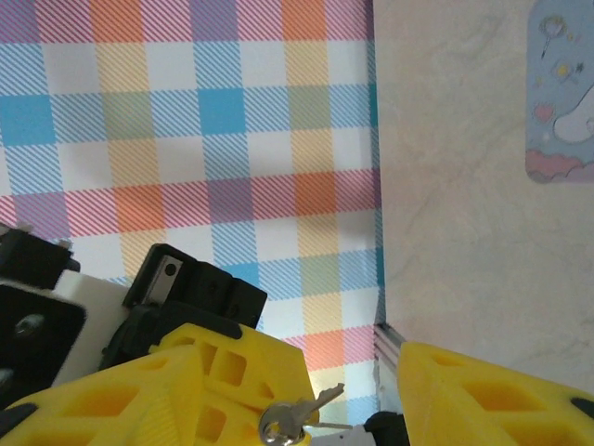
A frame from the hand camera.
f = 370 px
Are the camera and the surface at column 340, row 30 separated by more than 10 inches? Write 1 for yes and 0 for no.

1

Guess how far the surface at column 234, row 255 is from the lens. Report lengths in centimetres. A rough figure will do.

75

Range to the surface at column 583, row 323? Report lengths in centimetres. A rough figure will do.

32

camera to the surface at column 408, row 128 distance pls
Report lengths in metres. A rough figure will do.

0.59

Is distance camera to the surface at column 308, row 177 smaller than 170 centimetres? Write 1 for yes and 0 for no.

1

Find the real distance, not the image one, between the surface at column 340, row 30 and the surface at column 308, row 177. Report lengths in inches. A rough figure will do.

12

